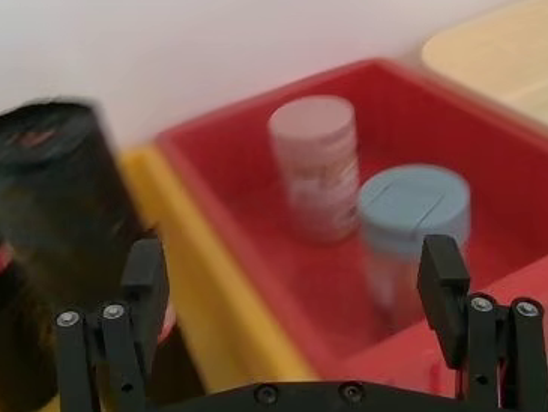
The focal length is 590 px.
Point x=377, y=166 — depth?
Approx. 45.9 cm.
How far off is point x=530, y=405 from point x=15, y=32?
Approx. 32.1 cm.
I'd like the distance from the camera to point x=233, y=90.
Approx. 42.0 cm.
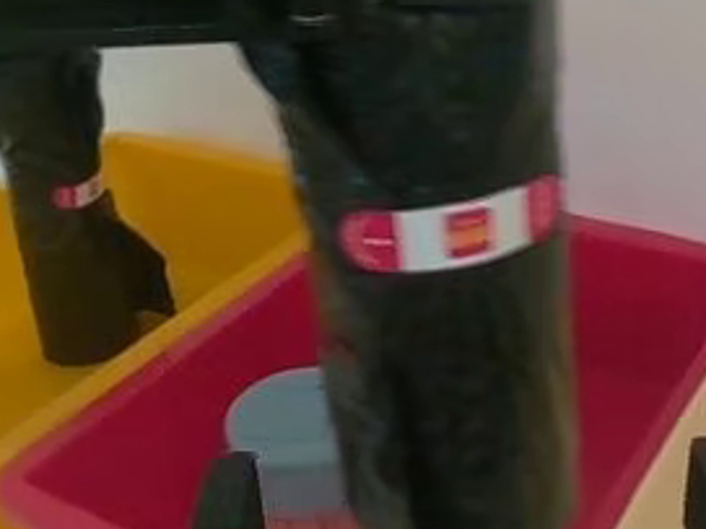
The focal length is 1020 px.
Point x=676, y=289 — depth?
Approx. 41.0 cm.
How far off is point x=676, y=289 from point x=432, y=330?
Approx. 28.4 cm.
I'd like the distance from the camera to point x=299, y=519.
Approx. 30.0 cm.
